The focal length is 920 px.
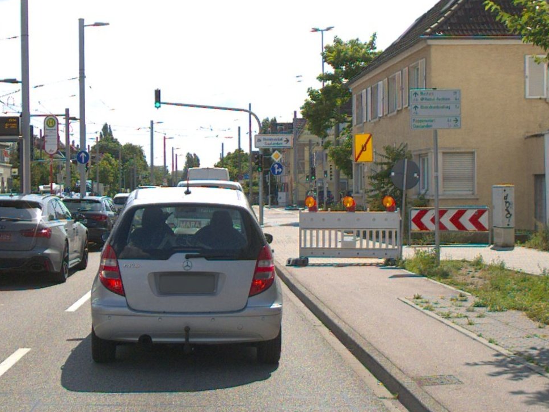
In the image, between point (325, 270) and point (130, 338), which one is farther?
point (325, 270)

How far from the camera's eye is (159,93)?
42683 mm

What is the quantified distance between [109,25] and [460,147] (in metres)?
18.3

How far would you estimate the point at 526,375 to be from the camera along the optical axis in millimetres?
7341

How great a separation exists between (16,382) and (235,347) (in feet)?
6.21

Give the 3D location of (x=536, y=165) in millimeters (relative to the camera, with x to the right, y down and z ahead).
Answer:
(8119, -1195, 29164)

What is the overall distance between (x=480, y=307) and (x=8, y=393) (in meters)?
6.38

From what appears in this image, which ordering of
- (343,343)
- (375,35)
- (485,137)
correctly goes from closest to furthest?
(343,343)
(485,137)
(375,35)

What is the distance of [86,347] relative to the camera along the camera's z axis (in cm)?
918

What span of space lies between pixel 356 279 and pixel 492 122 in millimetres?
15898

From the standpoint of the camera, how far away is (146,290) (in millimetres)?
7800

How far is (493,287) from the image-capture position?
13.6 metres

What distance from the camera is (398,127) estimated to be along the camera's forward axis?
111 ft

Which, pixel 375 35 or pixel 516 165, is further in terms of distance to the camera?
pixel 375 35

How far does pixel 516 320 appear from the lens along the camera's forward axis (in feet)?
33.1

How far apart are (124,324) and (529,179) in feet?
78.7

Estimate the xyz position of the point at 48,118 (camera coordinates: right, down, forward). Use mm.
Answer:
(-8346, -3088, 33254)

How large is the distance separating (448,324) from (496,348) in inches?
64.2

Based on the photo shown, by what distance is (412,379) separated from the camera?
740 cm

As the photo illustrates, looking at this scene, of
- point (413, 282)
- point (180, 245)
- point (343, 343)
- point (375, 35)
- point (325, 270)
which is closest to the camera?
point (180, 245)

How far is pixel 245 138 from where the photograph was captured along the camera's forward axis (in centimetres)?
4347

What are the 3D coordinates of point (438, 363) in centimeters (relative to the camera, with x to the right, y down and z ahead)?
(137, 127, 787)

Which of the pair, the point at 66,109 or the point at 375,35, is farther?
the point at 375,35
